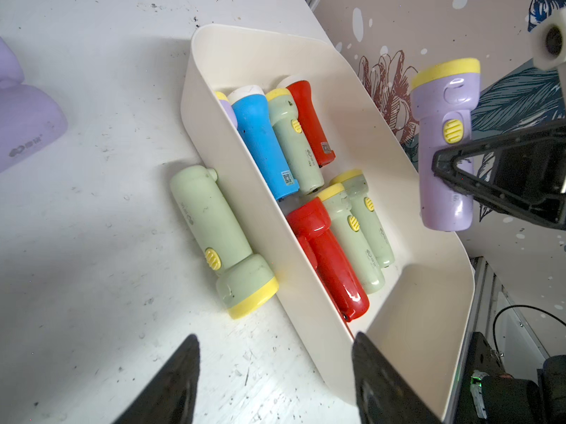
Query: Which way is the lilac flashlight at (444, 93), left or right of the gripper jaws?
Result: Relative to my fingers, the lilac flashlight at (444, 93) is on my right.
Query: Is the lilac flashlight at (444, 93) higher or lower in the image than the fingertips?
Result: In the image, the lilac flashlight at (444, 93) appears higher than the fingertips.
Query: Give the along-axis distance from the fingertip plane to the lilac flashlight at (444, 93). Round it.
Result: Moving straight along its axis, the tool tip reaches the level of the lilac flashlight at (444, 93) after 0.13 m.
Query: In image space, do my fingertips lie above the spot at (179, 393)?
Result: Yes.
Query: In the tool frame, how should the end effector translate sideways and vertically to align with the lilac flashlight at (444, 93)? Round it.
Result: The alignment correction needed for the lilac flashlight at (444, 93) in the gripper's frame is 0.13 m to the right and 0.08 m up.
